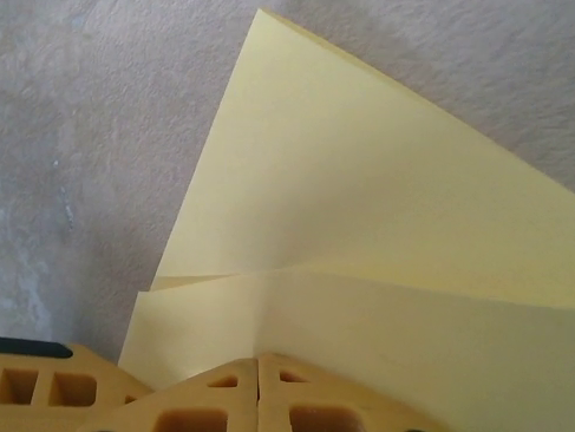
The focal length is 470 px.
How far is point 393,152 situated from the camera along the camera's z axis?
0.219ft

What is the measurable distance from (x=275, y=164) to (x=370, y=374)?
0.038m

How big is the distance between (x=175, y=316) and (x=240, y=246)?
29 mm

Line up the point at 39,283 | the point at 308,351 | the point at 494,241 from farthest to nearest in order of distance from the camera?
the point at 39,283, the point at 308,351, the point at 494,241

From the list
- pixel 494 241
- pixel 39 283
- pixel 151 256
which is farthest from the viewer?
pixel 39 283

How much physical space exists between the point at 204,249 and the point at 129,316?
0.037 metres

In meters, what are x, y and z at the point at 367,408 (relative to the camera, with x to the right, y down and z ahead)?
(0.012, 0.029, 0.071)

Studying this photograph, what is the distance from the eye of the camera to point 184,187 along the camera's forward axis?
0.308ft

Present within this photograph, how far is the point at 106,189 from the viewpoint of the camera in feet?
0.355

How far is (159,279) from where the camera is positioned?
10.4 centimetres

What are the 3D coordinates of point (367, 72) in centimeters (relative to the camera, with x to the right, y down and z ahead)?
(1.1, -2.1, 6.7)

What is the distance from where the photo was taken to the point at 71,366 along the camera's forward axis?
108mm

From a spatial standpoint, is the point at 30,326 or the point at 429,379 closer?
the point at 429,379

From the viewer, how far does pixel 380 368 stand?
0.248 feet

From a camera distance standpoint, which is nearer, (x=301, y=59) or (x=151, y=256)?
(x=301, y=59)

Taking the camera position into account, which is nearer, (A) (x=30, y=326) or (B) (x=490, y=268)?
(B) (x=490, y=268)

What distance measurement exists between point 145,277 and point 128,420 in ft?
0.150

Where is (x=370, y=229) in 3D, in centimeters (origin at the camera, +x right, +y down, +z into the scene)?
(1.2, 0.2, 7.1)

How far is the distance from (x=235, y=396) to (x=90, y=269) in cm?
6.5

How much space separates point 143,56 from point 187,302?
52 millimetres

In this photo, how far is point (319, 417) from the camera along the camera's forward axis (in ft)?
0.240

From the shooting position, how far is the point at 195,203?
0.300 feet

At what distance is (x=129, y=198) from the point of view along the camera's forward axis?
104 millimetres
